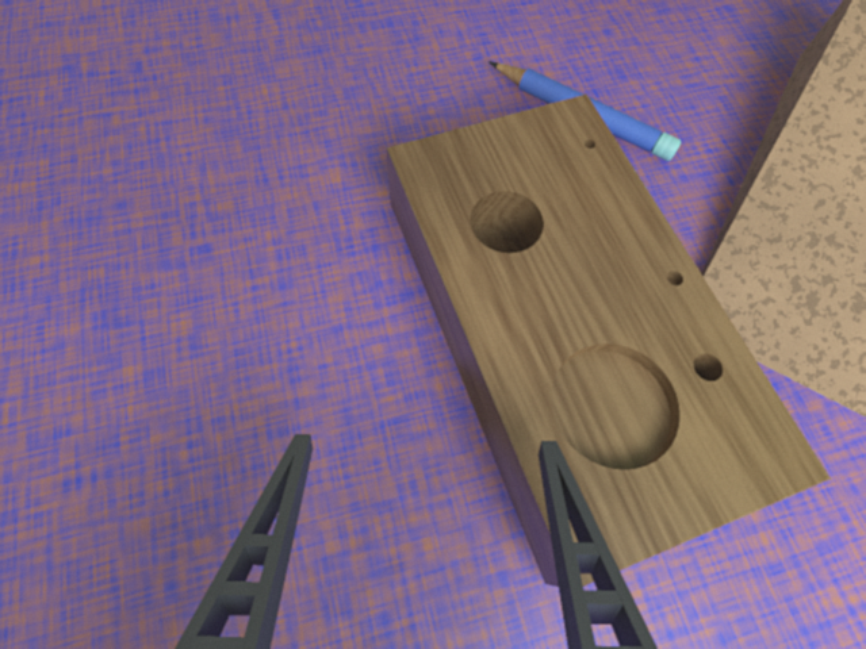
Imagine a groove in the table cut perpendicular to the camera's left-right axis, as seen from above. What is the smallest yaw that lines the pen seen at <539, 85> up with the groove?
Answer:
About 61 degrees.
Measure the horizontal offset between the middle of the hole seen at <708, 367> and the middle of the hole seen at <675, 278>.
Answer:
About 0.031 meters.
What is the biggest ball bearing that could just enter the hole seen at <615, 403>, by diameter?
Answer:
About 0.038 meters.
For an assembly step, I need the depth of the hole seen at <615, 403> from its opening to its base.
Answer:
About 0.007 meters.
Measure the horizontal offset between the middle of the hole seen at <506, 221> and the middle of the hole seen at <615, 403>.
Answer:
About 0.069 meters.
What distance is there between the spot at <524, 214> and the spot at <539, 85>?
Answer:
About 0.084 meters.
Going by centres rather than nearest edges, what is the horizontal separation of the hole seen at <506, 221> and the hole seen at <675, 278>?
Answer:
About 0.058 meters.
